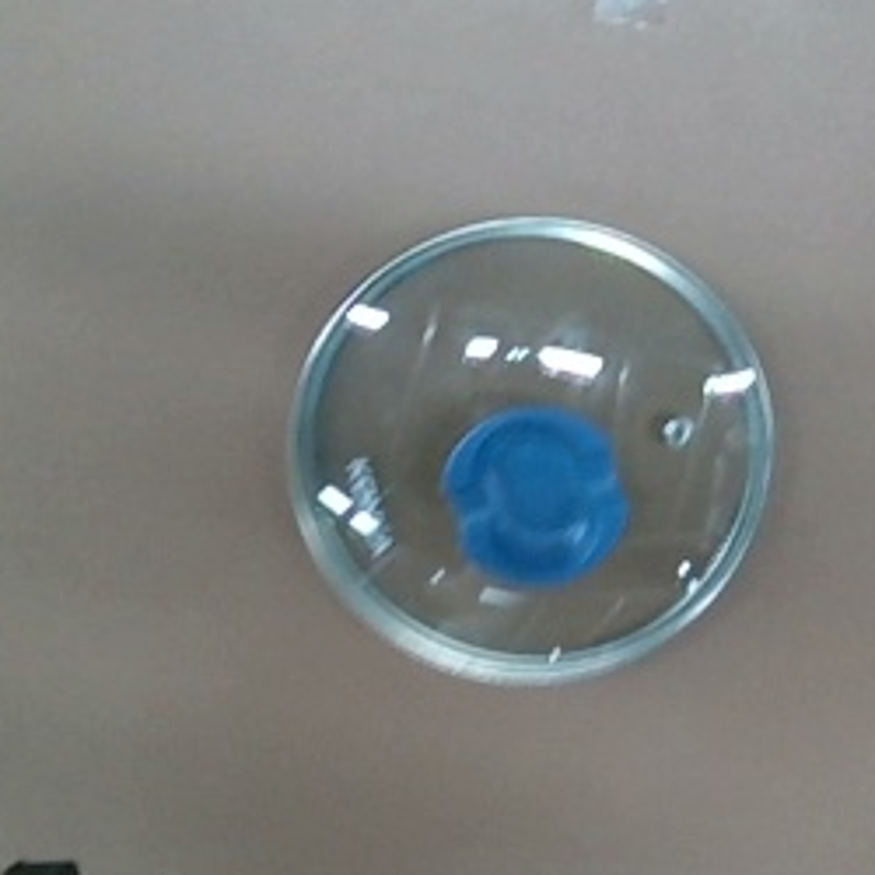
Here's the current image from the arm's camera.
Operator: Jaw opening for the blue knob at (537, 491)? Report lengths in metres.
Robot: Something like 0.053 metres.
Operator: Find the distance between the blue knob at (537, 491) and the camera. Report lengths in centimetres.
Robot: Looks like 43.9 centimetres.
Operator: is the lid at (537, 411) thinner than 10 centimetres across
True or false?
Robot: false
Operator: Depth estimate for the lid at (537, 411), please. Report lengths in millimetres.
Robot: Its depth is about 443 millimetres.
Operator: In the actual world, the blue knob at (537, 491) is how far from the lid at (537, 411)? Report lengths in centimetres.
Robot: roughly 2.6 centimetres
